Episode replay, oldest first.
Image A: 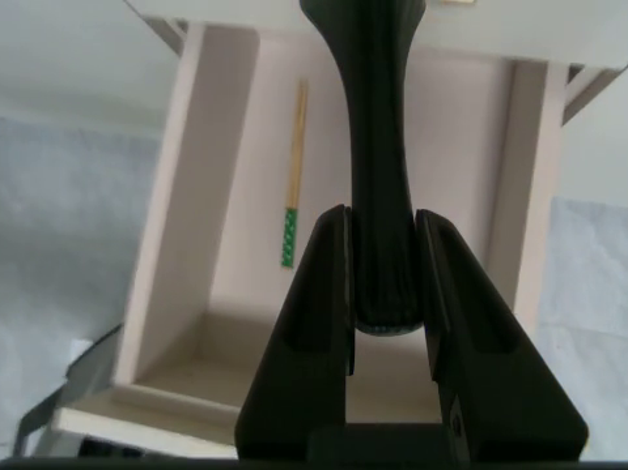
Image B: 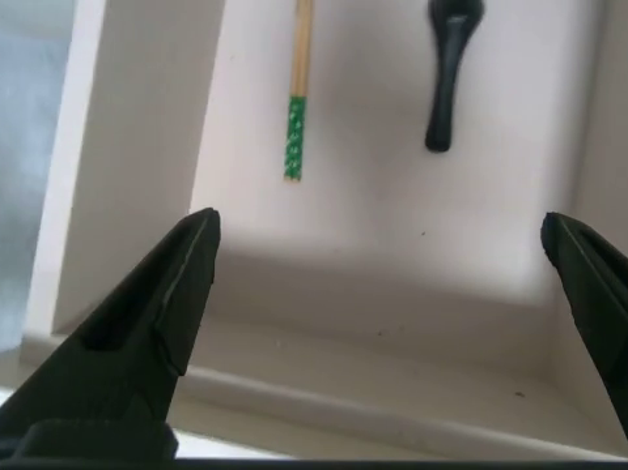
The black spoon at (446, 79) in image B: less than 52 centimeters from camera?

Yep.

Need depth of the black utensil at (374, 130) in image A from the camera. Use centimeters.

13.0 centimeters.

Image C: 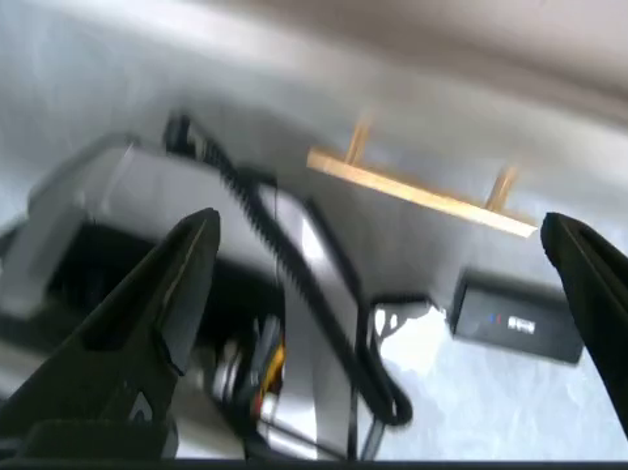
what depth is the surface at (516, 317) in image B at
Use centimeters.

33.8 centimeters.

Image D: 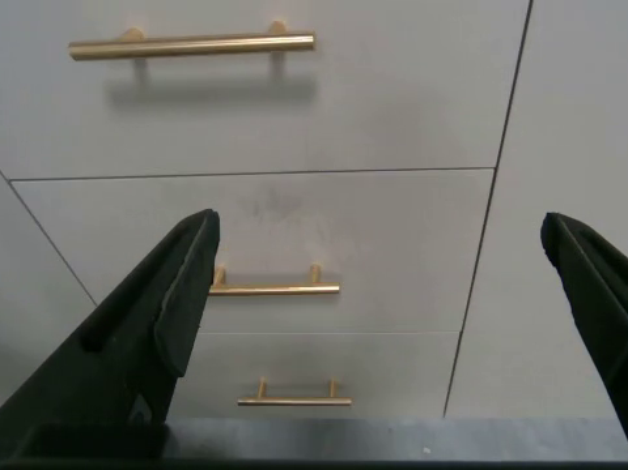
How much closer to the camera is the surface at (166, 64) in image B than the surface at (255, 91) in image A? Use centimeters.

22.8 centimeters.

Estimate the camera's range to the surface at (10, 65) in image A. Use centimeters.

63.8 centimeters.

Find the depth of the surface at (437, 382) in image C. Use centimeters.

82.5 centimeters.

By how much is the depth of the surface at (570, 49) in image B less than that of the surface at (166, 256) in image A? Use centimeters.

9.2 centimeters.

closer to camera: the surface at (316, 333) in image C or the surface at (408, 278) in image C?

The surface at (316, 333) in image C.

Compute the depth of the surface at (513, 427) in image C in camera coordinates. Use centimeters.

80.6 centimeters.

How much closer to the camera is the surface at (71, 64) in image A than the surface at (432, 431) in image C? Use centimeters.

27.0 centimeters.

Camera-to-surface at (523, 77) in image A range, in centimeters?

45.6 centimeters.

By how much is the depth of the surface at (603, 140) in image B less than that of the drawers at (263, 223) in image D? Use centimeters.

11.9 centimeters.

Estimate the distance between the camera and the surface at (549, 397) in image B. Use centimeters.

27.9 centimeters.

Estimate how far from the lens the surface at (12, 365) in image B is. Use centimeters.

25.5 centimeters.

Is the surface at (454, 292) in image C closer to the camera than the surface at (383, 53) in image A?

Nope.

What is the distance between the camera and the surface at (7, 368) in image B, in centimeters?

25.2 centimeters.

